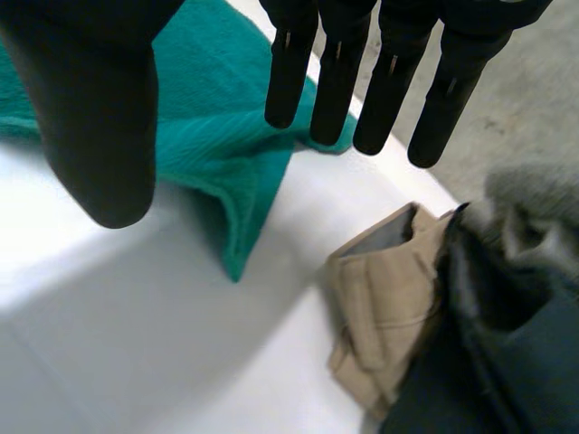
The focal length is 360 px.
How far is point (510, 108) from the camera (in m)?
0.48
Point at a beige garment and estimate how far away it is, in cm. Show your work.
Location: (383, 273)
Edge pixels: (340, 305), (435, 315)
Apparent size = sqrt((435 - 340)^2 + (315 - 305)^2) = 96 px
Physical size ≈ 4.9 cm
Distance from the camera = focal length * physical size / apparent size = 360 * 4.9 / 96 = 18.4 cm
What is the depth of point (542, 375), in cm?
12.3
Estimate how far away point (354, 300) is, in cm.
18.6
